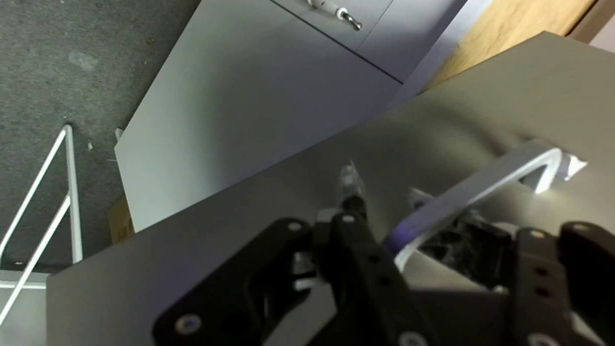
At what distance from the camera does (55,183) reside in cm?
120.9

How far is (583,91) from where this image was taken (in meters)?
0.22

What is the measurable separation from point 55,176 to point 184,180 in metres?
0.69

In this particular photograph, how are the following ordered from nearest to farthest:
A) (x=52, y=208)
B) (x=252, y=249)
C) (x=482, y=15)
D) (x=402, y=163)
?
1. (x=252, y=249)
2. (x=402, y=163)
3. (x=482, y=15)
4. (x=52, y=208)

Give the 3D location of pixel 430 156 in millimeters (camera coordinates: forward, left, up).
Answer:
(204, -69, 9)

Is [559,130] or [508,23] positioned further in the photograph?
[508,23]

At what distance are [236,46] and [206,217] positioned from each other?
65.0 centimetres

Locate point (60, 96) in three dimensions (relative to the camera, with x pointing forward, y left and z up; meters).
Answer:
(1.054, 0.702, 0.218)

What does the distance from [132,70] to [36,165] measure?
0.43 metres

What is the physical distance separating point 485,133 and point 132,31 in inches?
42.33

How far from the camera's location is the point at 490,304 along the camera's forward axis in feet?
0.28

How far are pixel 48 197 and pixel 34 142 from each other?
228 millimetres

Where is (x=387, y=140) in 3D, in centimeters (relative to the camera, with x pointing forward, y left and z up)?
(21.8, -4.8, 2.0)

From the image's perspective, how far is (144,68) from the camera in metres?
1.09

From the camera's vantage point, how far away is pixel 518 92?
232 millimetres

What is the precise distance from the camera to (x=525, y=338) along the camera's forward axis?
6.9cm

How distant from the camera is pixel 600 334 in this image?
98 millimetres

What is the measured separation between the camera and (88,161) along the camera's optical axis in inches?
47.28

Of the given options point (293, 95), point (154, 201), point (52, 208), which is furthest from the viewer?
point (52, 208)

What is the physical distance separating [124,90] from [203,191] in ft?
1.95

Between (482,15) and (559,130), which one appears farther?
(482,15)

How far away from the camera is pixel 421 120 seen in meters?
0.23

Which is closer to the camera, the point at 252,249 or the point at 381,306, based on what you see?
the point at 381,306
